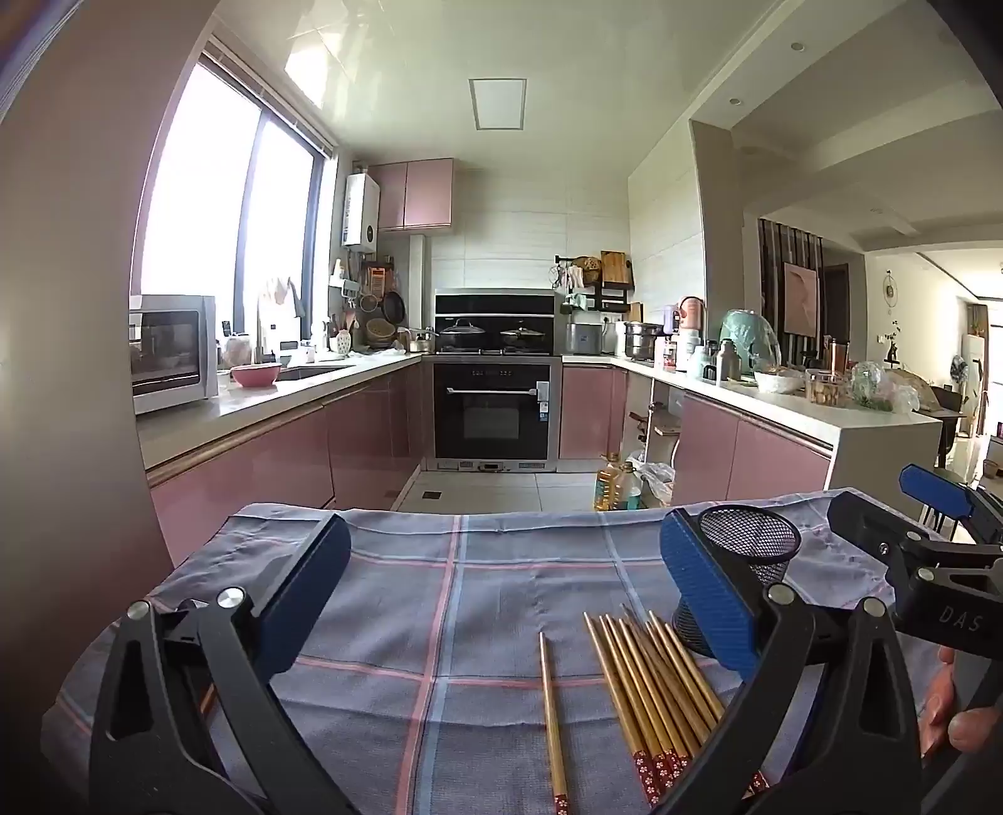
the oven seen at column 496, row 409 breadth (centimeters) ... 83.3
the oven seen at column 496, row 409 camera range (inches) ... 99.5
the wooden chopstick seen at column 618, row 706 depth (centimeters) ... 18.7
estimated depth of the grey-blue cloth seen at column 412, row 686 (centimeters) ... 20.5
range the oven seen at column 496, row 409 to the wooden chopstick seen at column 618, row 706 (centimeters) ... 235.1
